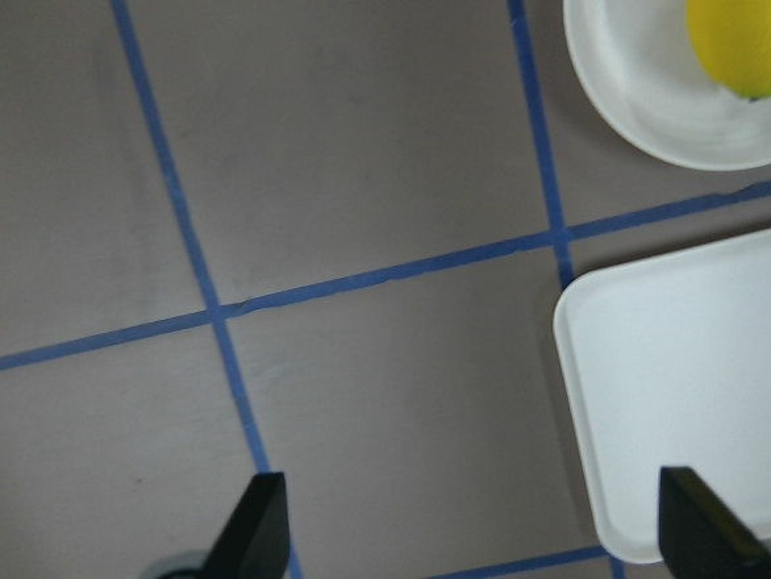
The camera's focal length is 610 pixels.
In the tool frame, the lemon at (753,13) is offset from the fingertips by 16 cm to the right, 17 cm up and 17 cm forward.
